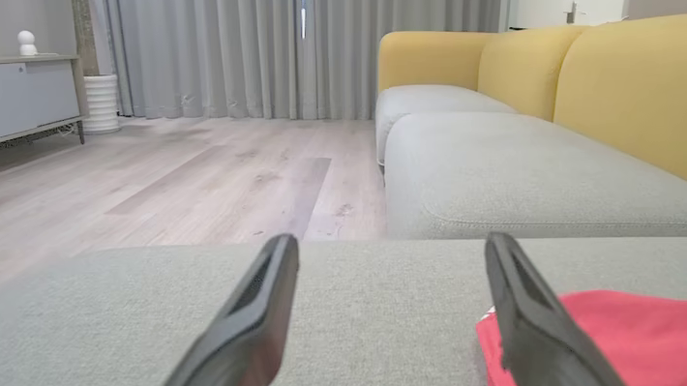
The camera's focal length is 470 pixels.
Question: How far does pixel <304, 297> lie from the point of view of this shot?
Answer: Roughly 0.381 m

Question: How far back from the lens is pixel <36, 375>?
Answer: Roughly 0.311 m

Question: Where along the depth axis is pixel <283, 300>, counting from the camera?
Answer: Roughly 0.089 m

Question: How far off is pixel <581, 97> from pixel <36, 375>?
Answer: Roughly 1.527 m

